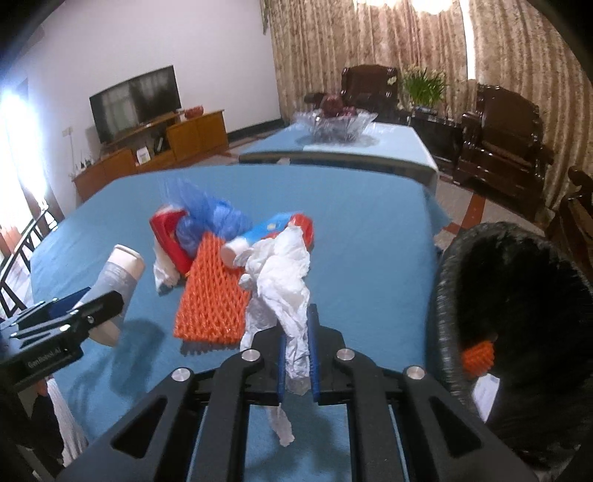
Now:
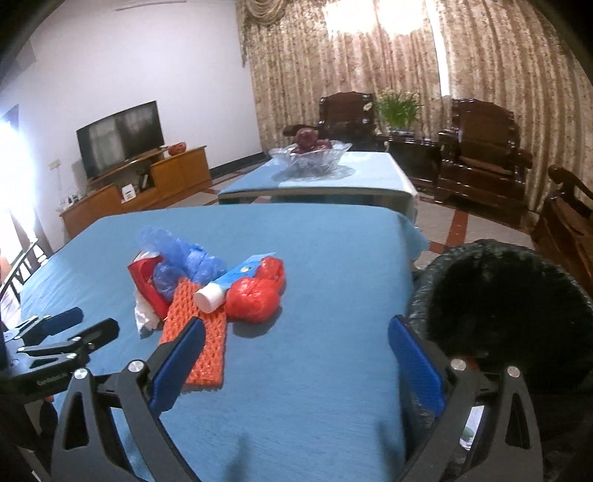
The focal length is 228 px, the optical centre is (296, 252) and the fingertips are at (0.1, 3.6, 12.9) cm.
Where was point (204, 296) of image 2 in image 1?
[231, 250]
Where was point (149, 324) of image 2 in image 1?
[168, 280]
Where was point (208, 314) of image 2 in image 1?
[234, 270]
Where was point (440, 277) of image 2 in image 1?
[466, 250]
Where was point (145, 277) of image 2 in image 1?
[168, 231]
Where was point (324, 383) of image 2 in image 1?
[354, 345]
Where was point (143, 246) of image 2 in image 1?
[166, 200]
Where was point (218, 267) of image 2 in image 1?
[244, 224]
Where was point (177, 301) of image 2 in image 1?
[201, 256]
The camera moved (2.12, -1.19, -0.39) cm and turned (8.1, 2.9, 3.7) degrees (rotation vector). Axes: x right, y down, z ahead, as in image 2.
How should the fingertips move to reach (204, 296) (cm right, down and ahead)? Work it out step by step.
Same point in image 1: (231, 250)
Lens distortion: too large to triangulate
Estimated depth ≈ 22.0 cm
Right of the camera ≈ -9.6 cm
Down from the camera ≈ 4.6 cm
Offset = (right, down, depth) - fingertips = (-9.6, 4.6, 22.0) - (0.1, 3.6, 12.9) = (-9.7, 1.0, 9.1) cm
Would the fingertips close on that exact spot? no
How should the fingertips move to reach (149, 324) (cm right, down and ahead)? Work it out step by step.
Same point in image 1: (168, 280)
Lens distortion: too large to triangulate
Estimated depth ≈ 22.2 cm
Right of the camera ≈ -17.8 cm
Down from the camera ≈ 8.6 cm
Offset = (right, down, depth) - fingertips = (-17.8, 8.6, 22.2) - (0.1, 3.6, 12.9) = (-17.9, 5.0, 9.3) cm
Would the fingertips close on that exact spot? no
